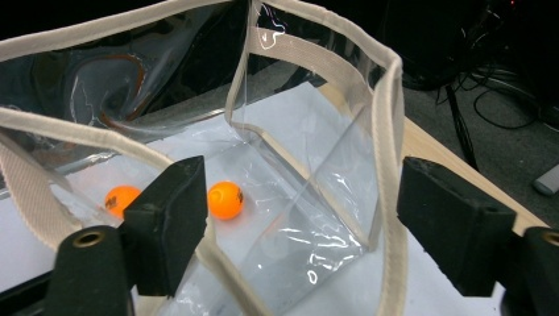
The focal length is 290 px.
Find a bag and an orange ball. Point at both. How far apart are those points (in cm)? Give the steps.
Bag: pixel (253, 84), depth ≈ 32.7 cm
Orange ball: pixel (226, 199), depth ≈ 29.5 cm
Gap in the image plane ≈ 12.9 cm
Depth gap = 32.7 - 29.5 = 3.2 cm
Straight-line distance = √(gap in the image plane² + depth gap²) = √(12.9² + 3.2²) = 13.3 cm
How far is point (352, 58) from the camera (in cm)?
21.8
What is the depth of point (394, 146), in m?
0.14
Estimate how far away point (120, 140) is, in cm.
14.6
